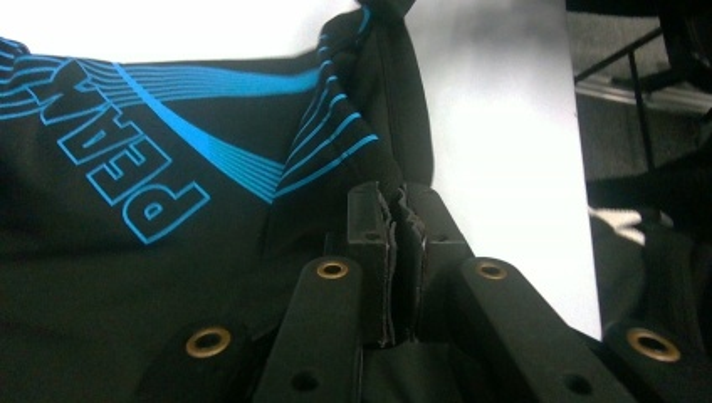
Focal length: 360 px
<question>Range to the spot at <511, 66> (meters)? Round it. Number only.</question>
<answer>0.25</answer>
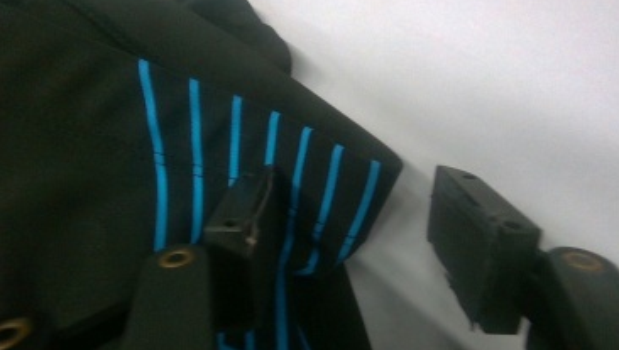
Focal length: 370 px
<question>Range to the spot at <504, 27> (meters)? Round it. Number only.</question>
<answer>0.13</answer>
